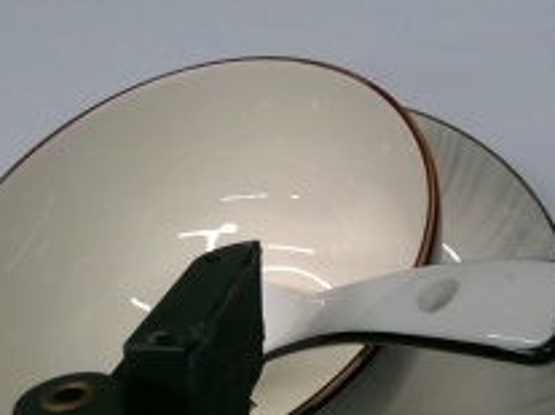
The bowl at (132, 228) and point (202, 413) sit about 107 mm from each other.
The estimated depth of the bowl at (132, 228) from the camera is 171 mm.
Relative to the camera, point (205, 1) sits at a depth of 341 mm.
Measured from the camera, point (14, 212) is 156 mm away.
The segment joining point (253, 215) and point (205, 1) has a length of 207 mm.
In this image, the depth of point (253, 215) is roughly 174 mm.
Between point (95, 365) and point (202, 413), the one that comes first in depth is point (202, 413).
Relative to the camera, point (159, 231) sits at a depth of 174 mm.
